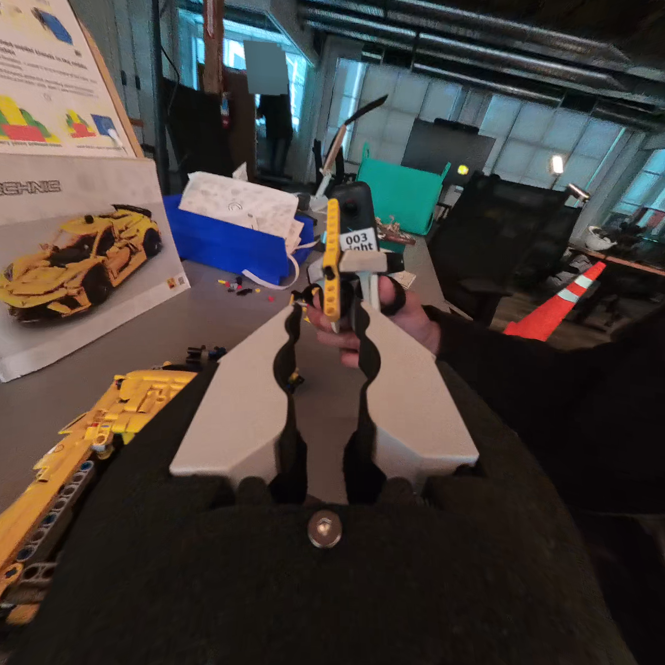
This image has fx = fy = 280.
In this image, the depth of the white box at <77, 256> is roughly thirty-one centimetres.
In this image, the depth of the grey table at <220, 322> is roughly forty-three centimetres.
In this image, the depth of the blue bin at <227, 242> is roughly fifty-four centimetres.
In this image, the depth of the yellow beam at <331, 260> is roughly seventeen centimetres.
